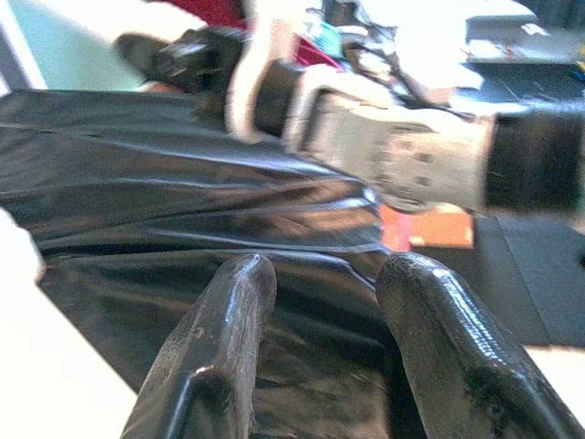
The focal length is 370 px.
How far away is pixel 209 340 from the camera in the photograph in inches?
2.45

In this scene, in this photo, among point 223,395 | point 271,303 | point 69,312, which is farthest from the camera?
point 69,312

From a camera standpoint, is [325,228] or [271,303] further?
[325,228]

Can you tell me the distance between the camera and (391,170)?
209 millimetres

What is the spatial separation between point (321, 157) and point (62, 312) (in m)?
0.202

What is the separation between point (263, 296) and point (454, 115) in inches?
6.20

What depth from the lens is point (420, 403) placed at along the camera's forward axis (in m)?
0.075

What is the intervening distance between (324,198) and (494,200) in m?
0.171

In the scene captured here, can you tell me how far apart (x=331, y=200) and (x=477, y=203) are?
16.0cm

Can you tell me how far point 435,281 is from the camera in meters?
0.077

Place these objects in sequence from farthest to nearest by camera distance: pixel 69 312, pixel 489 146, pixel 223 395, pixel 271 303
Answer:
pixel 69 312 → pixel 489 146 → pixel 271 303 → pixel 223 395

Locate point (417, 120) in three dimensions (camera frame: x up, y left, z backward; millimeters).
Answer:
(53, -64, -196)

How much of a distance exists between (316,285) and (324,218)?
0.078 metres

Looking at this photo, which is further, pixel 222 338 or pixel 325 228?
pixel 325 228

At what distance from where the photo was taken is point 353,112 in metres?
0.211

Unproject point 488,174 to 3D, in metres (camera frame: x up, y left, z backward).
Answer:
(0.023, -0.095, -0.182)

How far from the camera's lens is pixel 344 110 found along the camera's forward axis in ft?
0.701

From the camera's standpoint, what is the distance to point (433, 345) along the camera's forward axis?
71 millimetres

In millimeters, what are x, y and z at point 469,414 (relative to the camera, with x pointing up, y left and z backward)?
(-32, -28, -61)

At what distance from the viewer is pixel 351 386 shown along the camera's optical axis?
222mm

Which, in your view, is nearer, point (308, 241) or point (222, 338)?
point (222, 338)

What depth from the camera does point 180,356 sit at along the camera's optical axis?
0.199 ft
